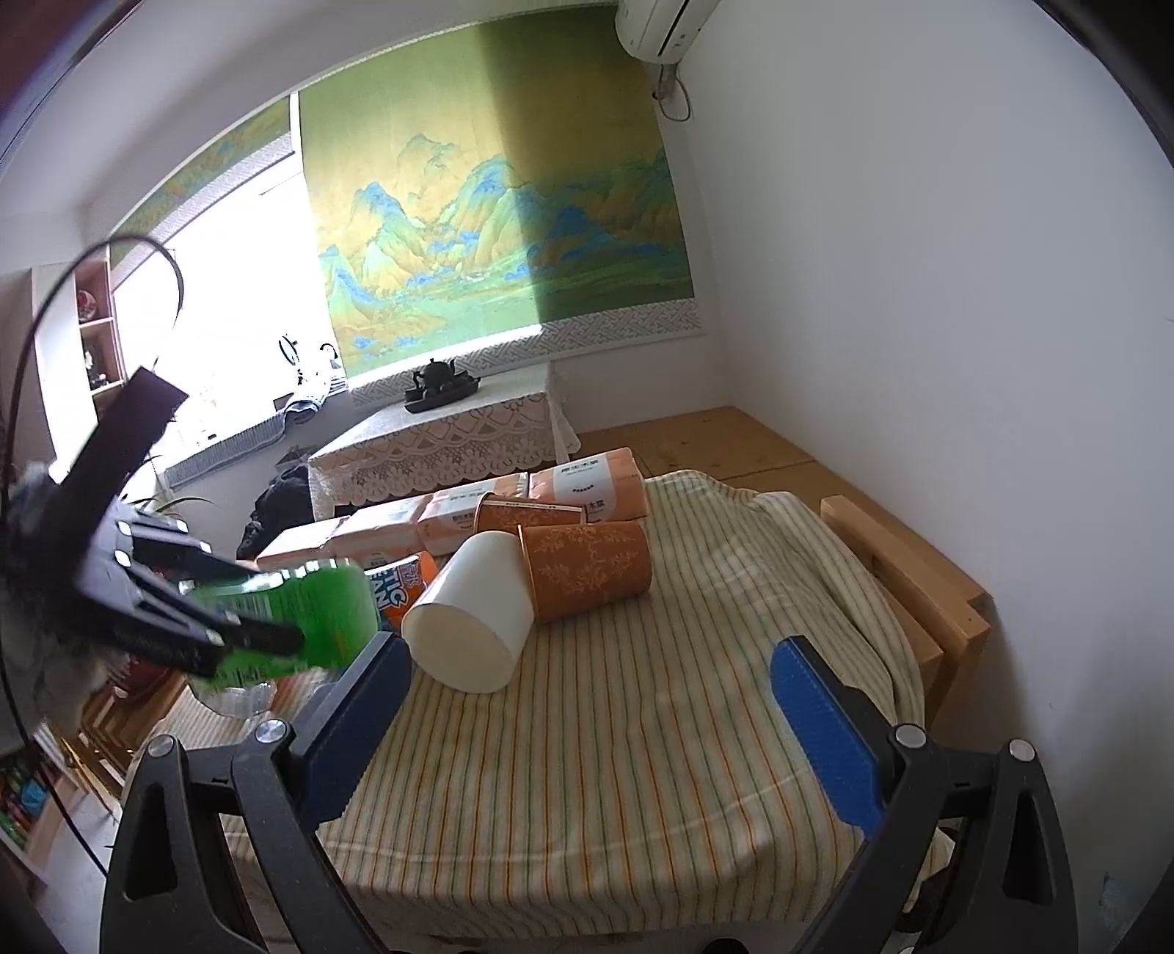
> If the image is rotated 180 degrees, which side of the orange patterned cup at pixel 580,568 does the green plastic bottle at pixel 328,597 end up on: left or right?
Right.
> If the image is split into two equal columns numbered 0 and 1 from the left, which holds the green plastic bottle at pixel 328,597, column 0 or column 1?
Column 0.
